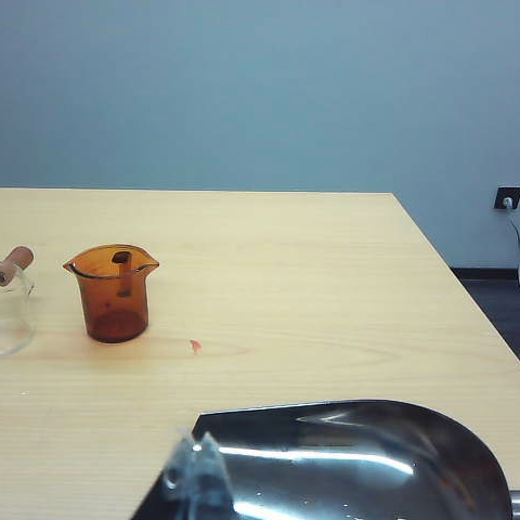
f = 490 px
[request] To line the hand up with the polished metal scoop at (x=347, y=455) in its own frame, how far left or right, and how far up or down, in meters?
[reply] Right 0.063 m, down 0.150 m.
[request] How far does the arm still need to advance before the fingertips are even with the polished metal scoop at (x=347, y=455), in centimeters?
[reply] 11.2 cm.
